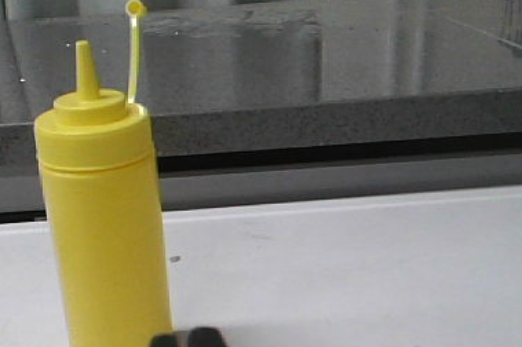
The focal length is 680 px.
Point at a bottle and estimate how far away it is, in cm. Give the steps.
Pixel: (98, 168)
Endpoints: (46, 205), (159, 196)
Span in pixels = √((159 − 46)² + (205 − 196)²) = 113 px
Actual span ≈ 5.9 cm
Depth = focal length × actual span / span in pixels = 680 × 5.9 / 113 = 35.5 cm
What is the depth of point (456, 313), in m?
0.446
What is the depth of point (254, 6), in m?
1.094
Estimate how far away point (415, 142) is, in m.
0.618
